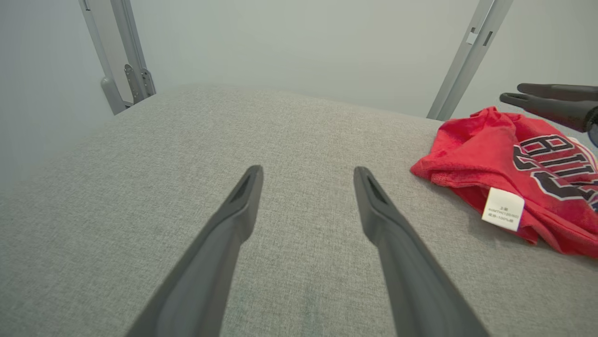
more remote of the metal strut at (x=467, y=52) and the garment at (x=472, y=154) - The metal strut
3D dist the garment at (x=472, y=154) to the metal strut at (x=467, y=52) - 52.7 centimeters
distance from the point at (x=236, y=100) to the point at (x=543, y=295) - 43.2 centimeters
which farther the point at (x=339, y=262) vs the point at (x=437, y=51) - The point at (x=437, y=51)
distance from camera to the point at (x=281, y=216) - 20.9 centimeters
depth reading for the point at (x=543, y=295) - 17.0 centimeters
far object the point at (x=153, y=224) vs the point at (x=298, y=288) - The point at (x=153, y=224)
